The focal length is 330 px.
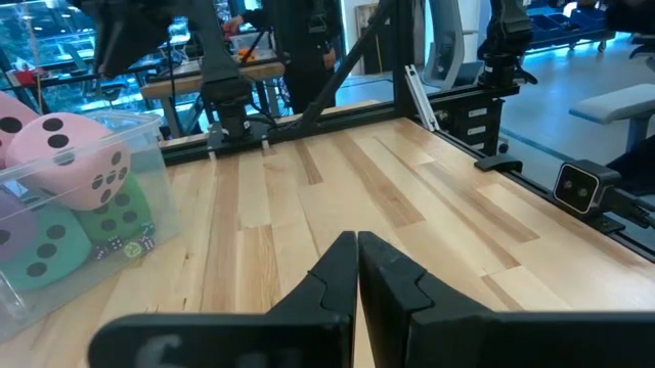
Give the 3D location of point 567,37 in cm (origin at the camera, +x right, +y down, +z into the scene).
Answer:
(259.6, -163.9, 357.5)

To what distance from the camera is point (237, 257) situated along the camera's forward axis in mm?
374

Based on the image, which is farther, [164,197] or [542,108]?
[542,108]

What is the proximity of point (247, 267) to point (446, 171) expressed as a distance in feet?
1.011

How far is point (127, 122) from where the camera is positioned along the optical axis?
0.402 meters

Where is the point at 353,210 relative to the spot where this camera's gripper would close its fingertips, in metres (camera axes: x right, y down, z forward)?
(0.021, 0.010, 0.315)

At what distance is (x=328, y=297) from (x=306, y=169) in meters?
0.498

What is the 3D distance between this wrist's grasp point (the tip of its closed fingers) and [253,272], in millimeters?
264

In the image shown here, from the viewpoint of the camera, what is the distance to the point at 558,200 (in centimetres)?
36.6

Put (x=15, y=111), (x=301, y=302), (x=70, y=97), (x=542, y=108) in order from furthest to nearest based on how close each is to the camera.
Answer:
(x=70, y=97) > (x=542, y=108) > (x=15, y=111) > (x=301, y=302)

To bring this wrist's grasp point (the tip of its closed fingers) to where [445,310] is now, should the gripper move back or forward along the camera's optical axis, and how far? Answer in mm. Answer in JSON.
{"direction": "back", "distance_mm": 51}

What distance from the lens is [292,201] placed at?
46.6 cm

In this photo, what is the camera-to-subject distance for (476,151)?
1.727 feet

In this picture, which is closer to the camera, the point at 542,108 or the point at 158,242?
the point at 158,242

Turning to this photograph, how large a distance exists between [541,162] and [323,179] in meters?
2.037

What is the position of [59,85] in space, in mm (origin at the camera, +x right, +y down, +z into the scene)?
(-2976, -1128, 3621)

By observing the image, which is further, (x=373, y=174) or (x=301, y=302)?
(x=373, y=174)

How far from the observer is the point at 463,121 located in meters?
0.746

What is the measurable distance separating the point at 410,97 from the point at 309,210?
1.269ft

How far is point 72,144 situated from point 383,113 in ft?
1.795

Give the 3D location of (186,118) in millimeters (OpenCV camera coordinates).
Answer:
(-997, -485, 2310)

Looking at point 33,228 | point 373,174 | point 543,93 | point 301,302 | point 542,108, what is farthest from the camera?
point 543,93

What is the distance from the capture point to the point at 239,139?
66.9 cm

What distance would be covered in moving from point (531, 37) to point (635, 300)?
611 millimetres

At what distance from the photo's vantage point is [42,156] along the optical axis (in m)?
0.291

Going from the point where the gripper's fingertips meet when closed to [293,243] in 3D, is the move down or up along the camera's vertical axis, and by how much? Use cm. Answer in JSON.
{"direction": "down", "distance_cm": 4.6}

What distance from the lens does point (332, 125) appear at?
69.7 cm
